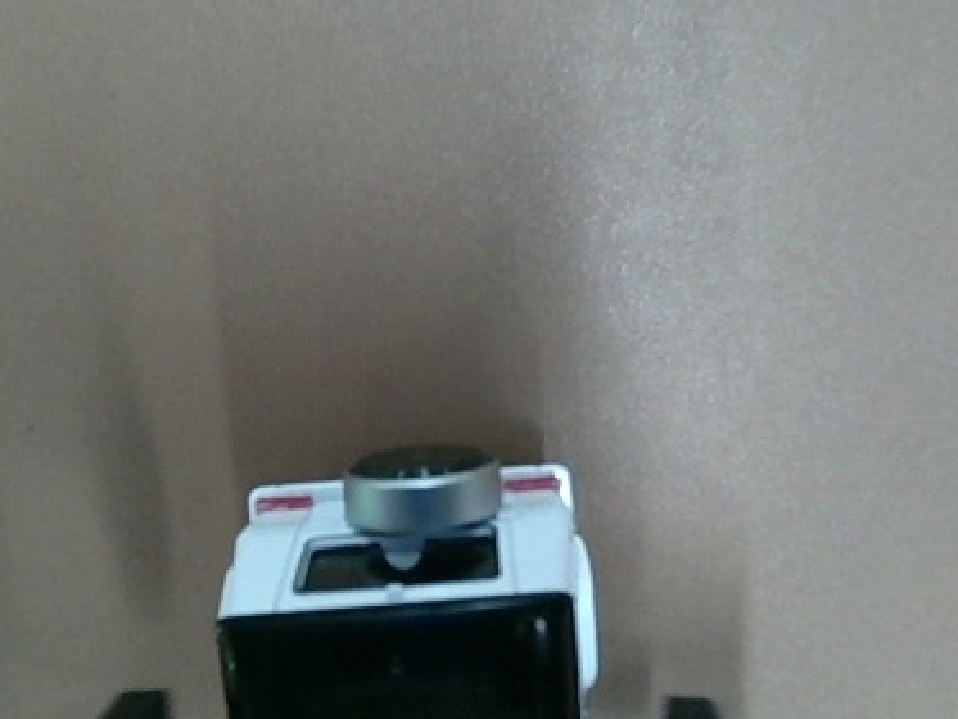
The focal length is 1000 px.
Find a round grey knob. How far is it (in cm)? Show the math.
Position in the image: (409, 491)
Edges: (345, 490), (499, 490)
Size in the image = 499 − 345 = 154 px
True size ≈ 2.1 cm
Depth = focal length × true size / size in the image = 1000 × 2.1 / 154 = 13.6 cm
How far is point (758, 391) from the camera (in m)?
0.170
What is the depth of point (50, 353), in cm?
16.4
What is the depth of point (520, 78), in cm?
16.2
